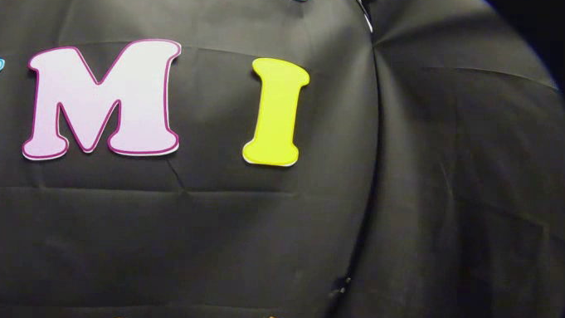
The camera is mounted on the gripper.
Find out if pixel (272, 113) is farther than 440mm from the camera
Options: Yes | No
Yes

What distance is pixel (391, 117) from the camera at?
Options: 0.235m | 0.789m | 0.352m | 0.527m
0.789m

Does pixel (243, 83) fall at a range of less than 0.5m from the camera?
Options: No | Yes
No

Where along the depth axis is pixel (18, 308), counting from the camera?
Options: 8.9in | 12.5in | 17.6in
12.5in

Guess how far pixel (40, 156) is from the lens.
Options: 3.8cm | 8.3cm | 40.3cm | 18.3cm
40.3cm

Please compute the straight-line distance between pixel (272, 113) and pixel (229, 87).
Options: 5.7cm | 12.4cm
12.4cm

